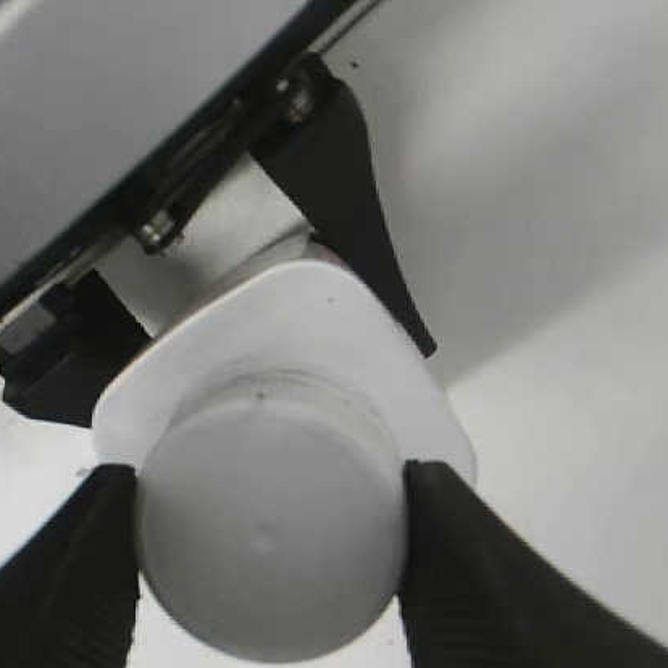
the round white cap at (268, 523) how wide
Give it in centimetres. 3.6 cm
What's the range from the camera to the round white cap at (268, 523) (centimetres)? 10.6 cm
